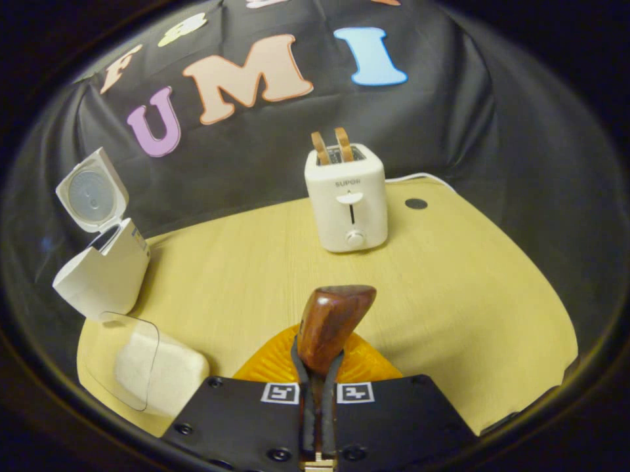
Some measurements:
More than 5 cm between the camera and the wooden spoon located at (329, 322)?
yes

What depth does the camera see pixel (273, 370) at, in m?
0.081

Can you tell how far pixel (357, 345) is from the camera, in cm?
10.5

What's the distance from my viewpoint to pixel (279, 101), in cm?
48.2

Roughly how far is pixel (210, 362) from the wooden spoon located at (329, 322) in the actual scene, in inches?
10.6

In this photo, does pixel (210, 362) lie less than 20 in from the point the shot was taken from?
yes

